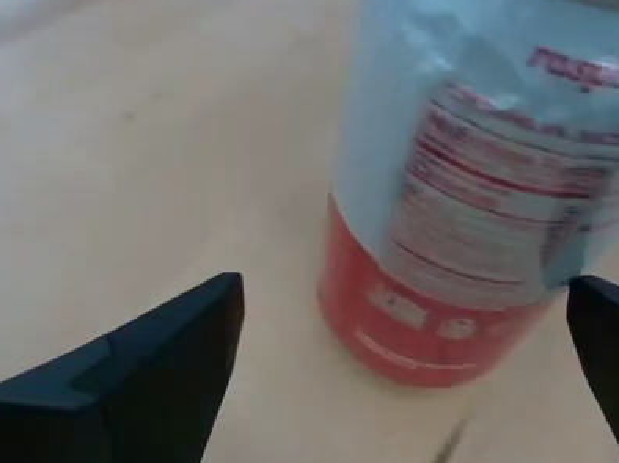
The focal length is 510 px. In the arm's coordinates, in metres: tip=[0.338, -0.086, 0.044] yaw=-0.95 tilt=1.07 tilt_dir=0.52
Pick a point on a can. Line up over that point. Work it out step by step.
Can: pixel (522, 153)
Where the gripper would land: (402, 293)
Gap right in the picture ≈ 0.009 m
Gap up in the picture ≈ 0.001 m
Picture right, in the arm's axes = (cos(yaw), sin(yaw)) = (cos(-0.95), sin(-0.95)) = (0.582, -0.813)
Picture up, in the arm's axes = (-sin(yaw), cos(yaw)) = (0.813, 0.582)
Move = gap right · picture right + gap up · picture up = 0.009 · (0.582, -0.813) + 0.001 · (0.813, 0.582) = (0.006, -0.007) m
Target = tip + move = (0.338, -0.086) + (0.006, -0.007) = (0.344, -0.093) m
Length of the move = √(0.006² + (-0.007)²) = 0.009 m
Lined up before the move (within 0.02 m)? 0.009 < 0.02, so yes
